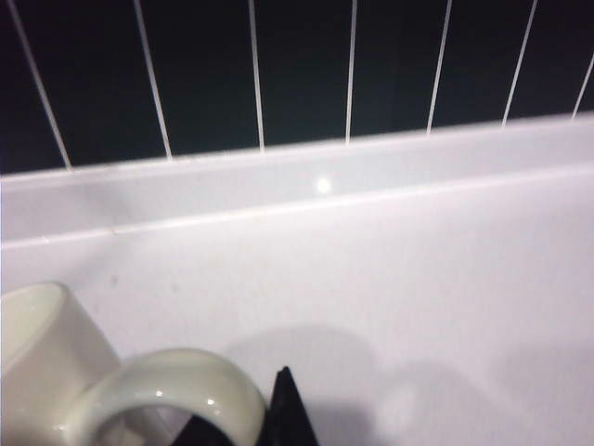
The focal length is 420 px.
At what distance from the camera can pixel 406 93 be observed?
371 mm

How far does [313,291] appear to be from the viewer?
0.30 metres

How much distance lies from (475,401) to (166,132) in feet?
0.94

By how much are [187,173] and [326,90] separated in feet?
0.44

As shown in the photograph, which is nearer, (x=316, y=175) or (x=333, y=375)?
(x=333, y=375)

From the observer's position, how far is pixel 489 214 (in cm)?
37.9

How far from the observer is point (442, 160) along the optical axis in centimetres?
40.2

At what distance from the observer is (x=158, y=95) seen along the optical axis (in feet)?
1.07

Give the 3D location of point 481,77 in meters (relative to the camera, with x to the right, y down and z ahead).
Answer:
(0.160, -0.128, 0.378)

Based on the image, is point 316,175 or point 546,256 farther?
point 316,175

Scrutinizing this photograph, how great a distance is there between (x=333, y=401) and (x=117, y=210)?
23.9 centimetres

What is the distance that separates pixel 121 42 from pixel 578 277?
1.210ft

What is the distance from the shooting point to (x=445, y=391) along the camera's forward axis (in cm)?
23.3

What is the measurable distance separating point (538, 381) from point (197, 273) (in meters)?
0.23

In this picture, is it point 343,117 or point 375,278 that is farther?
point 343,117

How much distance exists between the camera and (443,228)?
36.4 centimetres

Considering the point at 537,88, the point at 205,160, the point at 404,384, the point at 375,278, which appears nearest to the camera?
the point at 404,384

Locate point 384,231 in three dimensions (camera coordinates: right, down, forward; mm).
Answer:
(70, 9, 360)

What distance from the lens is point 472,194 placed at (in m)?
0.41

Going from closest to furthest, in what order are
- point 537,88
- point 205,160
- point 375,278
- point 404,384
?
point 404,384, point 375,278, point 205,160, point 537,88

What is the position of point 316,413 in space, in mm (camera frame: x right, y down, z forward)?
(8, 101, 224)

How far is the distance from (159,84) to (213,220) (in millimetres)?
121

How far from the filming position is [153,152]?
1.149 ft
